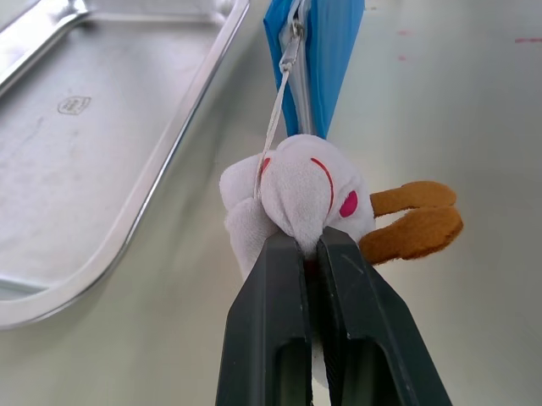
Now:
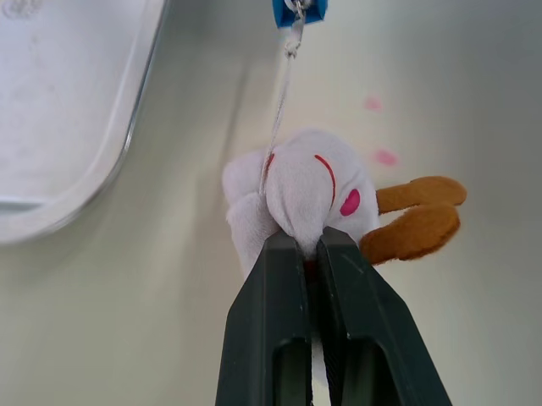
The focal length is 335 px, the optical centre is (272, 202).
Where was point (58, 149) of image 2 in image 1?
[72, 234]
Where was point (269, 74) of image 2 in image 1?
hidden
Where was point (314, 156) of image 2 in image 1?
moved
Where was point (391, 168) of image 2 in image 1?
hidden
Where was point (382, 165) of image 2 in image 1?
hidden
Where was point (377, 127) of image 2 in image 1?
hidden
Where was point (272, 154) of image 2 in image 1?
moved
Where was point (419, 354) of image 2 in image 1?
on the gripper
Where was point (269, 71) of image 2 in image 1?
hidden
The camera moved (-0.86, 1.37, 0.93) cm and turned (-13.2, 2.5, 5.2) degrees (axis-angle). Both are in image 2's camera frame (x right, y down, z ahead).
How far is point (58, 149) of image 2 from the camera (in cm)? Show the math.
Same point in image 1: (72, 234)
Lens distortion: small
Corrected for the turn = (72, 234) rotated by (13.2, -2.5, -5.2) degrees = (52, 176)
Parallax in y = 176 − 149 = 27 px
Pixels from centre = 176 − 202 = -26 px
Depth = (focal length × move down − pixels from centre × move ahead) / parallax = (335 × 1.37 − (-26) × 0.93) / 27 = (458.95 − (-24.18)) / 27 = 483.13 / 27 = 17.9 cm
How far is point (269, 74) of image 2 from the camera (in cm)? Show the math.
Same point in image 1: hidden, so can't triangulate
Estimated depth ≈ 17.4 cm
